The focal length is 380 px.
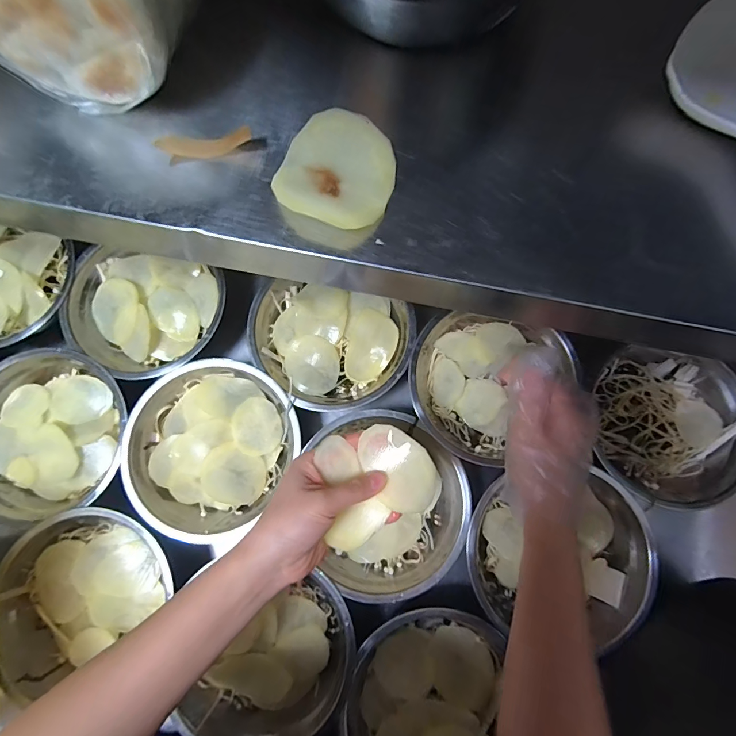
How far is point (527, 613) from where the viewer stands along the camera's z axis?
301mm

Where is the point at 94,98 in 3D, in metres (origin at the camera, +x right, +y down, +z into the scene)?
(-0.156, -0.154, 0.216)

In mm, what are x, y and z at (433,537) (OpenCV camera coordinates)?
(75, 194, 433)

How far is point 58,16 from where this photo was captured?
18.1 cm

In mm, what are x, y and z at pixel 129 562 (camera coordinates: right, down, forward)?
(-260, 211, 410)

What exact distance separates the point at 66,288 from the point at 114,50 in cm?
36.0

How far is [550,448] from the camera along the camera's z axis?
0.290 m

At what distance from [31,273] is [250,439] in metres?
0.345

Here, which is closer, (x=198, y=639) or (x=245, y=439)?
(x=198, y=639)

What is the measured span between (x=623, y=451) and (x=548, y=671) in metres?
0.284

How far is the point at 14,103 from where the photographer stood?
23.5cm

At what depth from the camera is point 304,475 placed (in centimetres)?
30.2

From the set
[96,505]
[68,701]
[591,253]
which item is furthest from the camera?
[96,505]

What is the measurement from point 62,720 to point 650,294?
1.364 ft

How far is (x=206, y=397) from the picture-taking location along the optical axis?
1.445 ft

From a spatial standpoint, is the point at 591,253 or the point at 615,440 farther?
the point at 615,440

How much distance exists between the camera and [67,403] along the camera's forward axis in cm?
44.8

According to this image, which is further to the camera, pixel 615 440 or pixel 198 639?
pixel 615 440

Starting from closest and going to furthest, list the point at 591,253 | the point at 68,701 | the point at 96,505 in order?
the point at 591,253
the point at 68,701
the point at 96,505

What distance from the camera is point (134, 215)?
21.4 cm

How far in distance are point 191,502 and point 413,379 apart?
0.963 ft

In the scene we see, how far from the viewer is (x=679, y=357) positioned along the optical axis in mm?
461

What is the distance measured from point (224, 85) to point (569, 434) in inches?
13.23
